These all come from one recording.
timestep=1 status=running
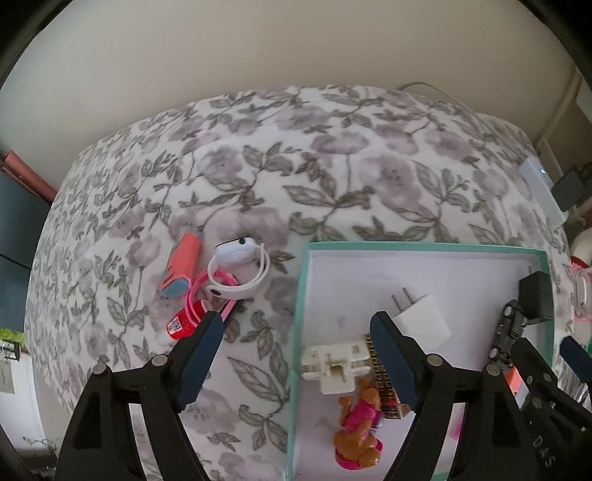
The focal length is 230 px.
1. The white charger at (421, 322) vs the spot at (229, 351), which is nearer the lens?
Should be the white charger at (421, 322).
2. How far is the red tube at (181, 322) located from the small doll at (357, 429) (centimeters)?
~18 cm
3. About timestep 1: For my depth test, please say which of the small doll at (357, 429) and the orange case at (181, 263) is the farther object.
The orange case lies farther out.
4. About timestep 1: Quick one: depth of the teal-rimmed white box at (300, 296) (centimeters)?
Around 18 cm.
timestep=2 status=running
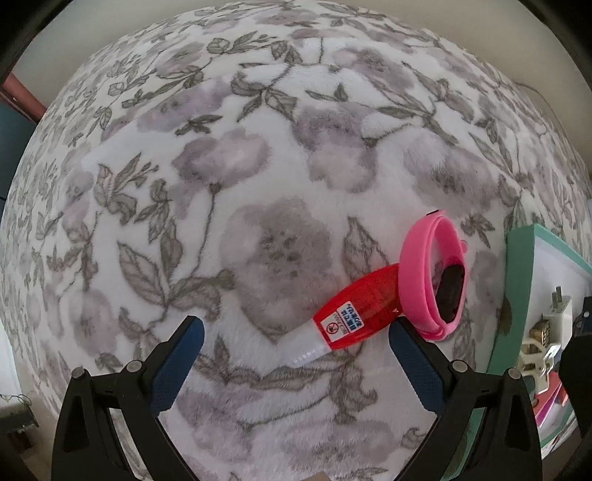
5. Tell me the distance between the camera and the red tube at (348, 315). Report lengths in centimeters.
It's about 10 cm away.
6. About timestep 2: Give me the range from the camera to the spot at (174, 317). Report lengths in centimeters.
That's 12 cm.
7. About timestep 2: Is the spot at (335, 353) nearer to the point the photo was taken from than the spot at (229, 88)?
yes
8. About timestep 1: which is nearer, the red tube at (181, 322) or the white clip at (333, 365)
Going with the white clip.
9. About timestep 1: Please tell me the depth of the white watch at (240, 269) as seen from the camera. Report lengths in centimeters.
I'd estimate 22 cm.
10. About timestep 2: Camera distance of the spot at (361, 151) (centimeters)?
13 cm, roughly.
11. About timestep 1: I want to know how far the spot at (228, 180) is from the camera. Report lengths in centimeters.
26 cm or so.
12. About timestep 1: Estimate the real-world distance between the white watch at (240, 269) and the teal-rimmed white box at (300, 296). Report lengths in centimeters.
It comes to 8 cm.
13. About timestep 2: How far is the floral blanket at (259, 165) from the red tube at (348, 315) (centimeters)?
About 10 cm.
